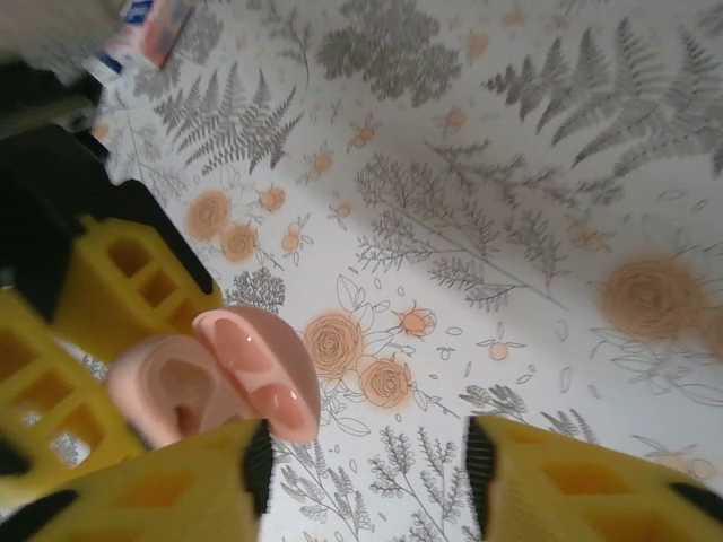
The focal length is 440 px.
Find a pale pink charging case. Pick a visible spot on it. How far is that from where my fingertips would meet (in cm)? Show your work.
Where the fingertips would meet: at (370, 438), depth ≈ 9.3 cm
Pale pink charging case: at (179, 386), depth ≈ 10.6 cm
Ahead = object depth - fingertip depth = 10.6 - 9.3 = 1.3 cm
Right of the fingertips ≈ -4.6 cm
Down from the fingertips ≈ -0.8 cm
Total distance = sqrt(ahead^2 + right^2 + down^2) = sqrt(1.3^2 + (-4.6)^2 + (-0.8)^2) = 4.8 cm
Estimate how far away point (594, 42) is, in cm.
26.6
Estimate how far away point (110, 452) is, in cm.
10.0
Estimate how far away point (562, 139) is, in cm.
25.6
